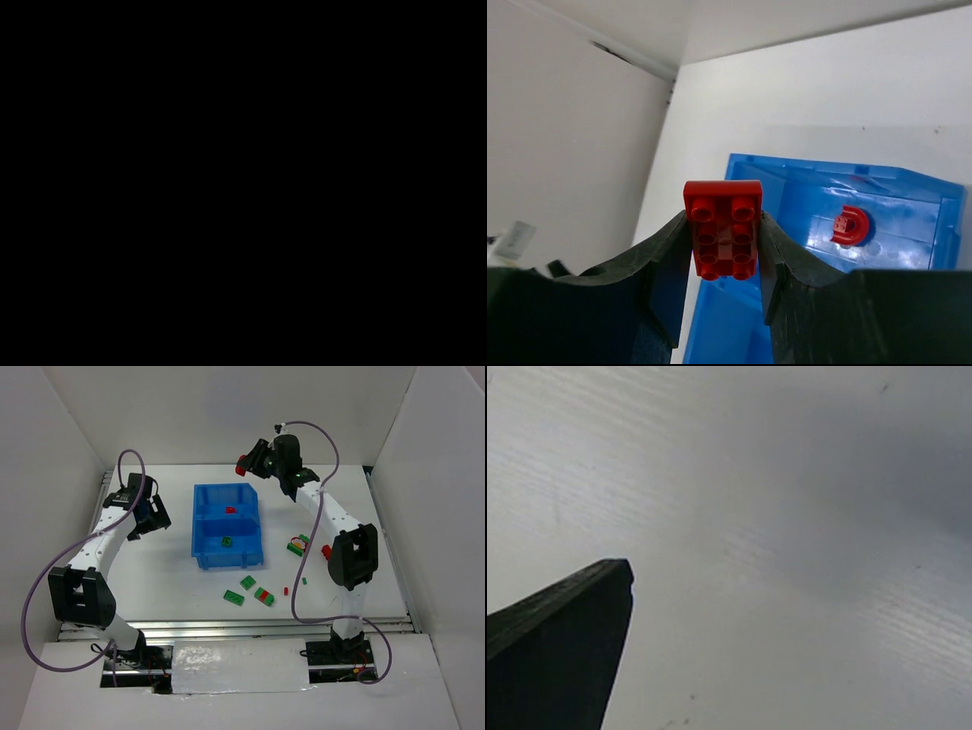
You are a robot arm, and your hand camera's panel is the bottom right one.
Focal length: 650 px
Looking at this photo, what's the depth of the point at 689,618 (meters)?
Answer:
around 0.32 meters
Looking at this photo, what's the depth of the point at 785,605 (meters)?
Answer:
around 0.32 meters
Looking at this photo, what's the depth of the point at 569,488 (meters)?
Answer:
around 0.30 meters
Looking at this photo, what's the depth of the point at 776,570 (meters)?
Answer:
around 0.31 meters
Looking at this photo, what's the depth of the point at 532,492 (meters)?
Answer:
around 0.31 meters
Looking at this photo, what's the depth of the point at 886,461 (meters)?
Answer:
around 0.28 meters
